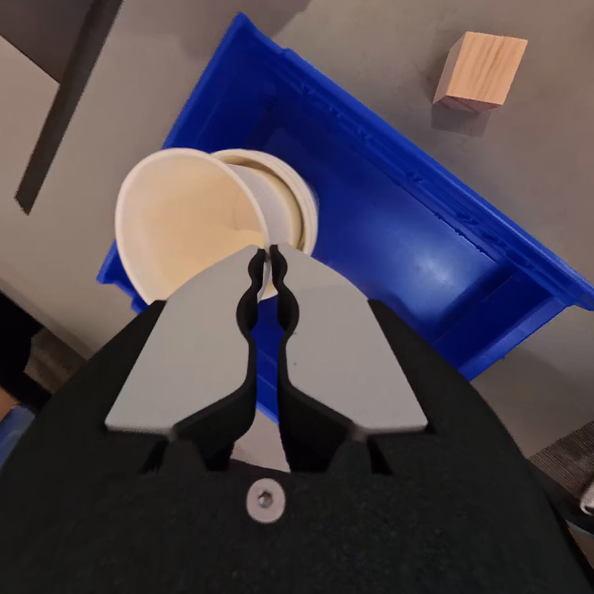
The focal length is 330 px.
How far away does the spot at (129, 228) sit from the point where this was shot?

15.4 cm

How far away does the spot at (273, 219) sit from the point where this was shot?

14.7 cm

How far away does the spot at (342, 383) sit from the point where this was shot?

7.4 cm

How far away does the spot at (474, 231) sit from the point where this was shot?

24.8 cm

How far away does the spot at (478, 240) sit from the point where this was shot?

27.3 cm

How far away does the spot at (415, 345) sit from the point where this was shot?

8.4 cm

